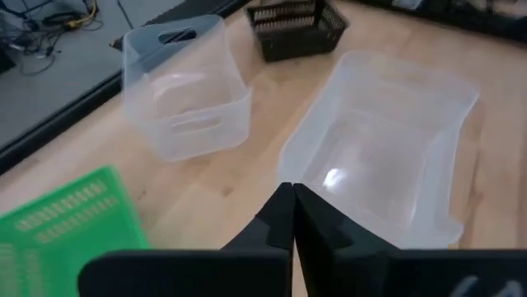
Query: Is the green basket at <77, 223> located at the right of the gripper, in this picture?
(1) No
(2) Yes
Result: 1
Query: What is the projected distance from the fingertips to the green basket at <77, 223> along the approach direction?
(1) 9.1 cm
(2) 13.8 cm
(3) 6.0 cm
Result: 2
